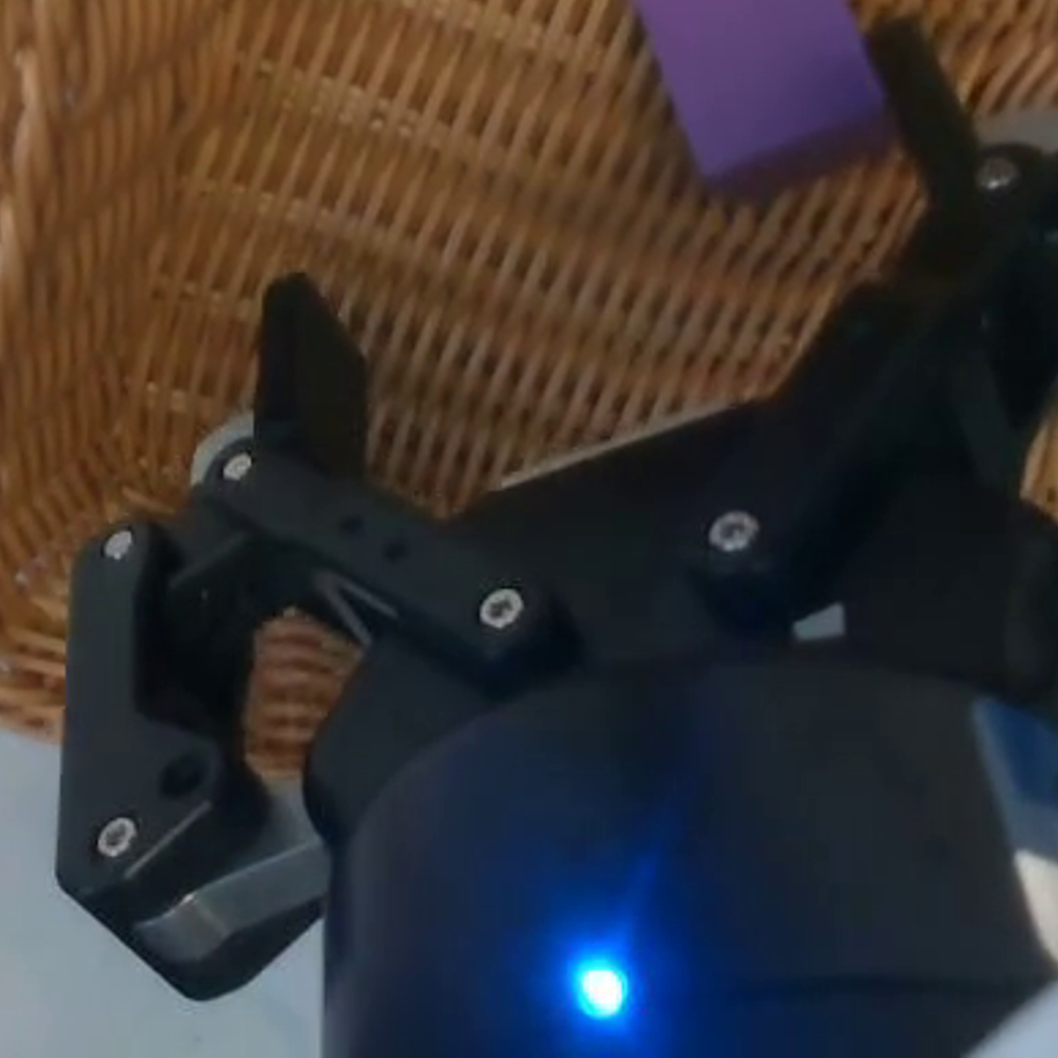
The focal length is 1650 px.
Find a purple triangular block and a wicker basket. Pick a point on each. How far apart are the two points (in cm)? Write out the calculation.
Purple triangular block: pixel (753, 25), depth: about 26.2 cm
Wicker basket: pixel (50, 162), depth: about 26.4 cm
Difference in the image plane: about 11.3 cm
Depth difference = 26.4 - 26.2 = 0.2 cm
Straight-line distance = sqrt(difference in the image plane^2 + depth difference^2) = sqrt(11.3^2 + 0.2^2) = 11.3 cm
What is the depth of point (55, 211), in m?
0.275
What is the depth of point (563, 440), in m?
0.354
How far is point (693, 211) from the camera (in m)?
0.319
